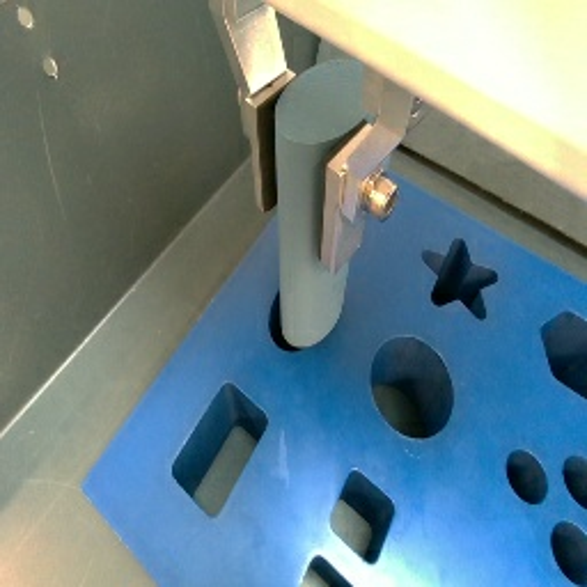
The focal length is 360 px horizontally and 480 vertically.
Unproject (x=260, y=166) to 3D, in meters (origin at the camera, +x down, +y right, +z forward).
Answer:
(-0.037, -0.010, 0.140)

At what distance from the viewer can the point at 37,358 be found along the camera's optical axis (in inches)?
9.02

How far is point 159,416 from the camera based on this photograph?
177mm

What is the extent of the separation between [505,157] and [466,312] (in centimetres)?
15.6

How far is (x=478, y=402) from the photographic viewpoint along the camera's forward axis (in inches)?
7.15

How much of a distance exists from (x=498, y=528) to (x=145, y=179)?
0.26 metres

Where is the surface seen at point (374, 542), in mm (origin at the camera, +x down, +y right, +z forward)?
(93, 44, 177)

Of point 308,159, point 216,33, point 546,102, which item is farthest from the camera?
point 216,33

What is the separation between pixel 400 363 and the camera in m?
0.21

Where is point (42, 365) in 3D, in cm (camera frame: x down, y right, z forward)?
(3.6, -16.0, 23.2)

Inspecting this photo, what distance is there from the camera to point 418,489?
16.3 cm

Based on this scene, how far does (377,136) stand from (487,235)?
0.16m

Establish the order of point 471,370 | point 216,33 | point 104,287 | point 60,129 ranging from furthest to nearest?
point 216,33 > point 104,287 > point 60,129 > point 471,370

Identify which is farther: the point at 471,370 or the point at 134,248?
the point at 134,248

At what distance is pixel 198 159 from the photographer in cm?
29.2

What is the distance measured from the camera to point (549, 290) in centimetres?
21.2

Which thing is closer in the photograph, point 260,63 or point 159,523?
point 260,63

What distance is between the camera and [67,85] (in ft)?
0.68

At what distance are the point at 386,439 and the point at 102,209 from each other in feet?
0.69

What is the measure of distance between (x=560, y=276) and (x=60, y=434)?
0.32 meters

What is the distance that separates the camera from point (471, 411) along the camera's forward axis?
0.18m

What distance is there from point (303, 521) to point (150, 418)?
0.272 feet
